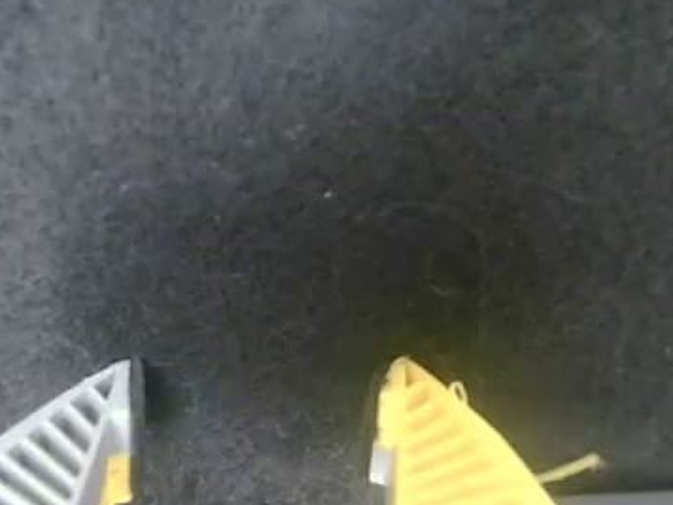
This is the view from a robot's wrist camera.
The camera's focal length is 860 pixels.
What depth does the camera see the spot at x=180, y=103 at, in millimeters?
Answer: Around 132 millimeters
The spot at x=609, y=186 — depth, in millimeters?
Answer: Around 144 millimeters
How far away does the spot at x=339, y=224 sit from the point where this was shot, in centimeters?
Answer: Around 14.4 centimeters
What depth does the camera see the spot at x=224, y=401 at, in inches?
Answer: Around 6.2 inches
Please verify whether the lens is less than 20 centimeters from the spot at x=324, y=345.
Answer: Yes
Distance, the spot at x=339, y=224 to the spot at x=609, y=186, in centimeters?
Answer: Around 4.3 centimeters
